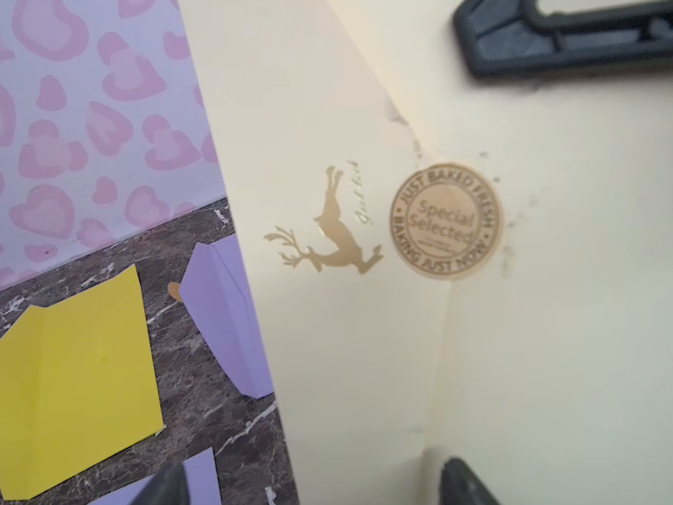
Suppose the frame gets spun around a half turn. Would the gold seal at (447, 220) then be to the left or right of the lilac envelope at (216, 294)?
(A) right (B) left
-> B
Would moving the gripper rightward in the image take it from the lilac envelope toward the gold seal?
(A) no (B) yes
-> B
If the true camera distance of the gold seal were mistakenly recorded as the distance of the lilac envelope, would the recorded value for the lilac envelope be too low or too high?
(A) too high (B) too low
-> B
